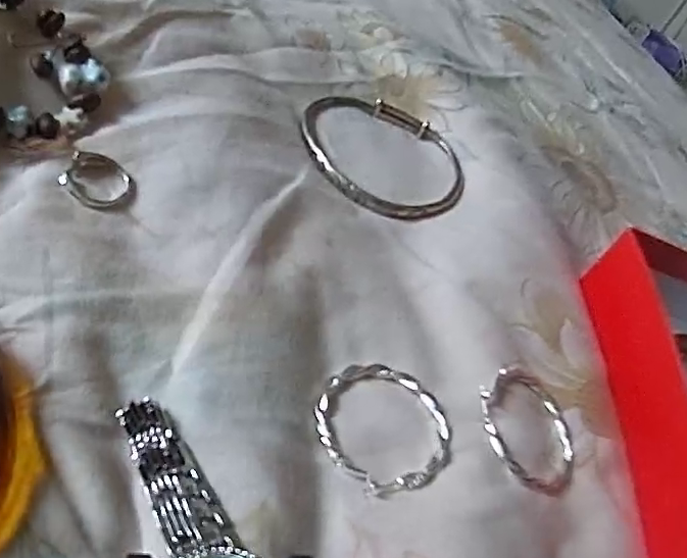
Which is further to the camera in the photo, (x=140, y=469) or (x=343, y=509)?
(x=343, y=509)

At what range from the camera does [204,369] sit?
153mm

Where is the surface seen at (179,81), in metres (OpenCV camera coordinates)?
(-0.057, -0.076, 0.221)

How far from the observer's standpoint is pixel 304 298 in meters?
0.18

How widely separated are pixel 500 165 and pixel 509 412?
127 millimetres

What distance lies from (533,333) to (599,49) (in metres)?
0.61

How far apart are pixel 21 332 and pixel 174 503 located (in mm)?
57

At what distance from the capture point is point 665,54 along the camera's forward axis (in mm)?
1666

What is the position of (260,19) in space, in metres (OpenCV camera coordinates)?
(-0.034, -0.125, 0.280)

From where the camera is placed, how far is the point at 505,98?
360mm

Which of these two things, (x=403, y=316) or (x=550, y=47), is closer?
(x=403, y=316)

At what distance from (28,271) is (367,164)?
14.4 centimetres

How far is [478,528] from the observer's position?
0.16 metres

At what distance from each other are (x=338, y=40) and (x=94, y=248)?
197 mm

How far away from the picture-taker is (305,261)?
195mm

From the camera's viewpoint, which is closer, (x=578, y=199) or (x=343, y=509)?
(x=343, y=509)

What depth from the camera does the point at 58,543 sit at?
4.29 inches

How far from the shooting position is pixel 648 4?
1.83 meters

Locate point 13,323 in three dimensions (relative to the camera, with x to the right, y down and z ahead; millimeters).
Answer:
(-79, 9, 137)

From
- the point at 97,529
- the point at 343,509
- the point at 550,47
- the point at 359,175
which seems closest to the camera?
the point at 97,529

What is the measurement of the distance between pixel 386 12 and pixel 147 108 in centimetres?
22.1

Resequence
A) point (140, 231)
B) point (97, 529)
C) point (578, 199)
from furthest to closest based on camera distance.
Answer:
1. point (578, 199)
2. point (140, 231)
3. point (97, 529)

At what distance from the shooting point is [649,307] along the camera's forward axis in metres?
0.22
